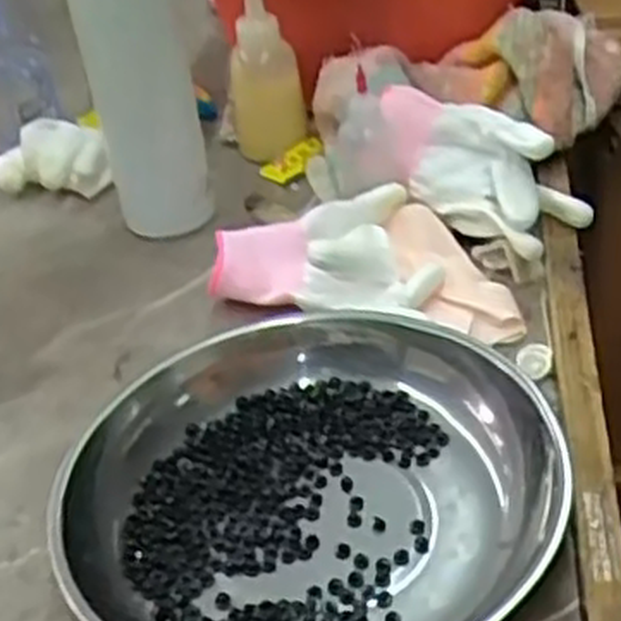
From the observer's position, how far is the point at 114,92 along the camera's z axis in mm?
640

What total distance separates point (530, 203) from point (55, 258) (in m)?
0.318

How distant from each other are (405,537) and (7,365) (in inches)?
11.04

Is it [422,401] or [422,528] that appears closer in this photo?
[422,528]

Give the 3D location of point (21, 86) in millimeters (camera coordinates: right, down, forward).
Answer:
(-219, -168, 781)

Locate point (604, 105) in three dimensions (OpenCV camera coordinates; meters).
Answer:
(0.197, -0.136, 0.671)

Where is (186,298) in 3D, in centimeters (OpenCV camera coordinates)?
(-7.6, -0.7, 61.5)

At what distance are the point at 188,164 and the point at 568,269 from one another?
0.873ft

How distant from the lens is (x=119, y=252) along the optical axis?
678 mm

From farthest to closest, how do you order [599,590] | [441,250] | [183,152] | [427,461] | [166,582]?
1. [183,152]
2. [441,250]
3. [427,461]
4. [166,582]
5. [599,590]

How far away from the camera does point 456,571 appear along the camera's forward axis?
0.432 m

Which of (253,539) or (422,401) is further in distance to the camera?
(422,401)

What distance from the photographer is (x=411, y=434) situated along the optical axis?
50.0 centimetres

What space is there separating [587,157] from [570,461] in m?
0.326

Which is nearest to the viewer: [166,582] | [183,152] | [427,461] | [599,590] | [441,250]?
[599,590]

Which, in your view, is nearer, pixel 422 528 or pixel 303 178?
pixel 422 528

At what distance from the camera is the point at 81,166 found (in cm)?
72.4

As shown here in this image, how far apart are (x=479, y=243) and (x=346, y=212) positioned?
8.4 cm

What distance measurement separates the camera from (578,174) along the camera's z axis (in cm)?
71.7

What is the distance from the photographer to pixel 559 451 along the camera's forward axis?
0.439 m

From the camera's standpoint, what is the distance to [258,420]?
20.47 inches

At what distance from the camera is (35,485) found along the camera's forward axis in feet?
1.660

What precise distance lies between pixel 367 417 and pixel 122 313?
18.7cm
